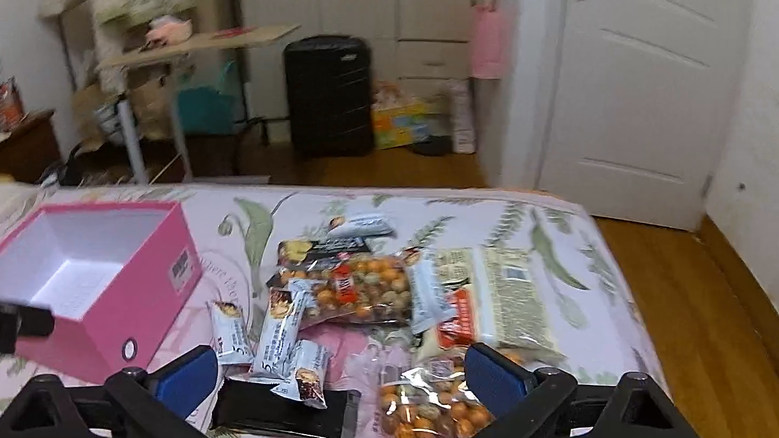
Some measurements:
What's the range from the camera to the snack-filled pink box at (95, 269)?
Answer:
54.5 centimetres
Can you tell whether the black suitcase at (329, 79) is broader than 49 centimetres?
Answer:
no
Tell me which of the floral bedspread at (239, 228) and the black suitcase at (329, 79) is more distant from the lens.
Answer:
the black suitcase
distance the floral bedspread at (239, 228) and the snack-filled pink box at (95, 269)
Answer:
24.0 centimetres
